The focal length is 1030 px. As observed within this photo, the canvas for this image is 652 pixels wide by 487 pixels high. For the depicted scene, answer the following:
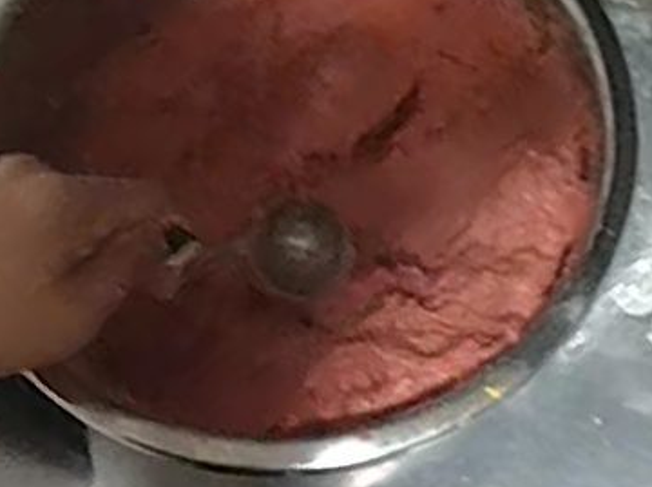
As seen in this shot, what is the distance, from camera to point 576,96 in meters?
0.462

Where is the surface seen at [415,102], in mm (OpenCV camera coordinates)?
(45, -69, 518)

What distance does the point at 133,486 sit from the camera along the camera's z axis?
1.316m

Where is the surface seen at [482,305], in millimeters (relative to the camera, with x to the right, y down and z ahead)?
(67, 26, 438)

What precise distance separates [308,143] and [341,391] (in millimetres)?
157

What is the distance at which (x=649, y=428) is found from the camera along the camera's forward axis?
503 mm

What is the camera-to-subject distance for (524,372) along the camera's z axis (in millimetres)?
404

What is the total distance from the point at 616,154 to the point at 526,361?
98 millimetres

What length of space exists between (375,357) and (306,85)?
0.172 meters

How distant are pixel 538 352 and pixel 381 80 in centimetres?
18.5

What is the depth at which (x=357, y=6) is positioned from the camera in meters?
0.544

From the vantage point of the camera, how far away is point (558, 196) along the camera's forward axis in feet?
1.499

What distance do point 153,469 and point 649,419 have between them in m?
0.920

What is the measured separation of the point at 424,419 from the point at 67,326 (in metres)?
0.138

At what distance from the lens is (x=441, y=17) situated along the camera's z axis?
1.688 feet

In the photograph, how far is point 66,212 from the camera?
0.382m

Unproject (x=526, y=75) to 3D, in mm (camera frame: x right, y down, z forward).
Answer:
(95, -79, 487)

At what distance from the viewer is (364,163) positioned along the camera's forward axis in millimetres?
521
